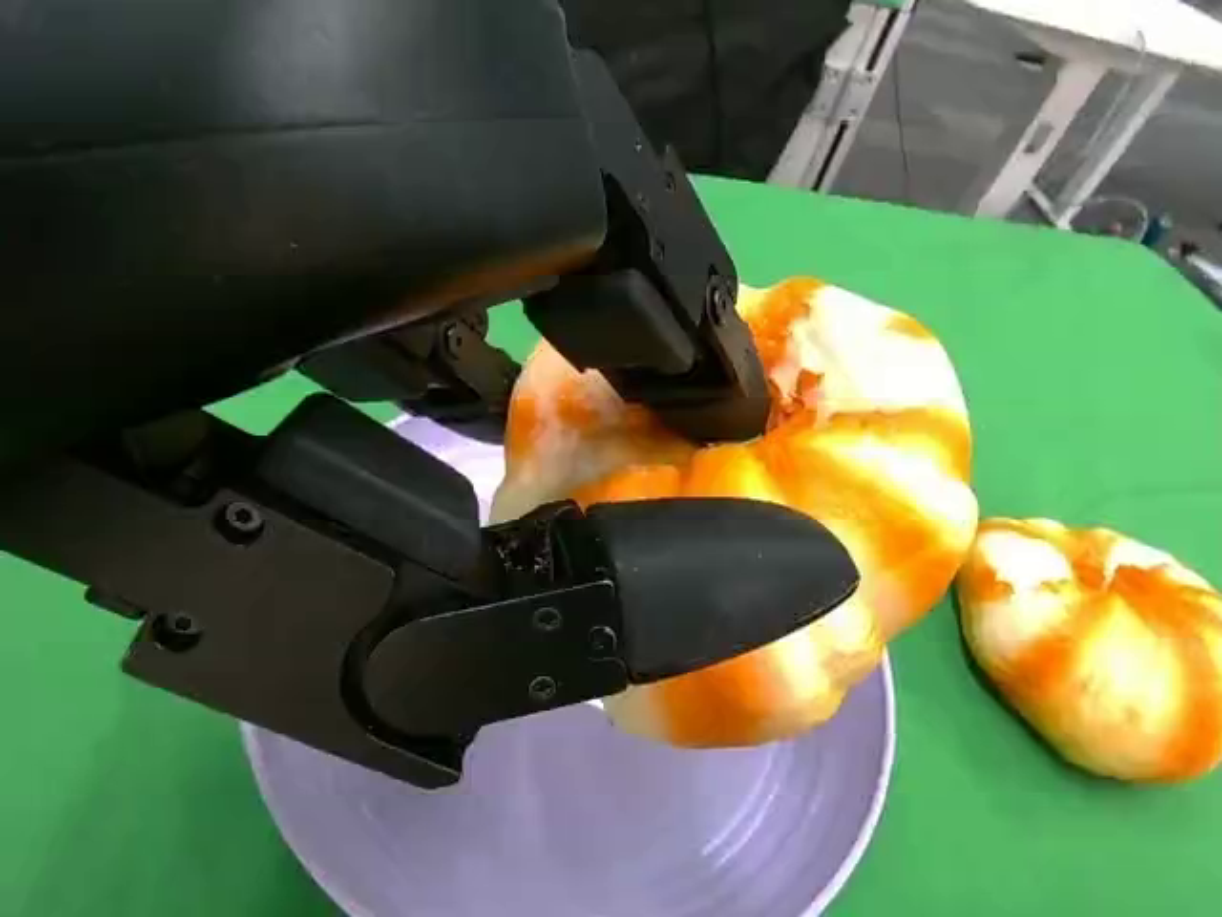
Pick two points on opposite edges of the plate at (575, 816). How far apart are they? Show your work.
True span ≈ 16.0 cm
Opposite edges: (288, 844), (887, 784)
Span in pixels = √((887 − 288)² + (844 − 784)²) = 602 px
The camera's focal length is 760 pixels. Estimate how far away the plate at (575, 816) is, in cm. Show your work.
Depth = focal length × true span / span in pixels = 760 × 16.0 / 602 = 20.2 cm
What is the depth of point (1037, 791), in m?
0.25
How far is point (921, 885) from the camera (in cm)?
22.4
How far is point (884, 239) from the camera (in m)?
0.50
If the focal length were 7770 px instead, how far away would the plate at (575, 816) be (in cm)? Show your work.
Depth = focal length × true span / span in pixels = 7770 × 16.0 / 602 = 206.5 cm
